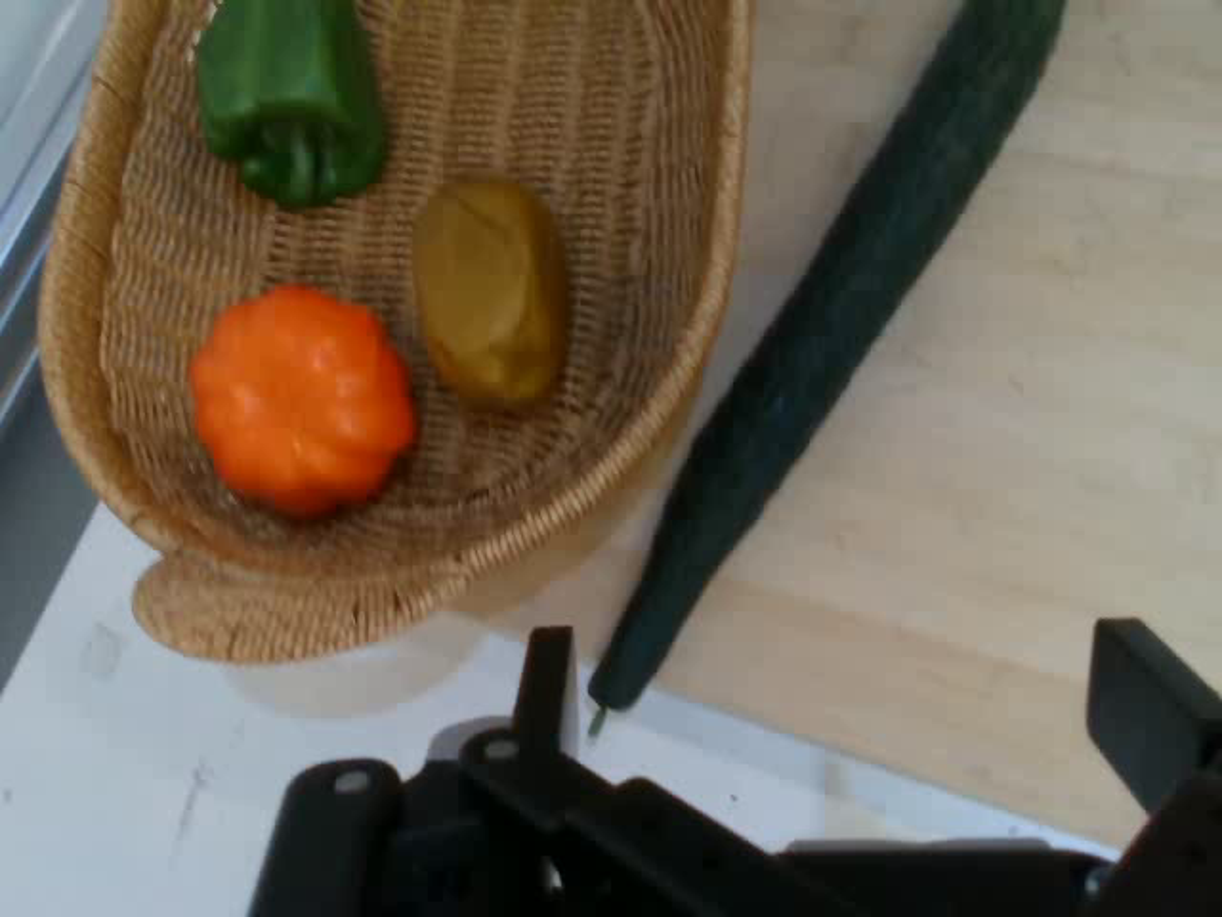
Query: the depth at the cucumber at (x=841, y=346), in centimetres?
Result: Roughly 41.6 cm.
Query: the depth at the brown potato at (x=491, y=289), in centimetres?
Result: Roughly 40.8 cm.
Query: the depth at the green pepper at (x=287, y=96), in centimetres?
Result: Roughly 44.7 cm.
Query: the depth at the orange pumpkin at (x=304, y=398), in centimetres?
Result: Roughly 41.3 cm.
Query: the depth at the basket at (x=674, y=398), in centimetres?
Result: Roughly 37.0 cm.
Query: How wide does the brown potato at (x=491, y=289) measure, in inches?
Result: Roughly 2.2 in.
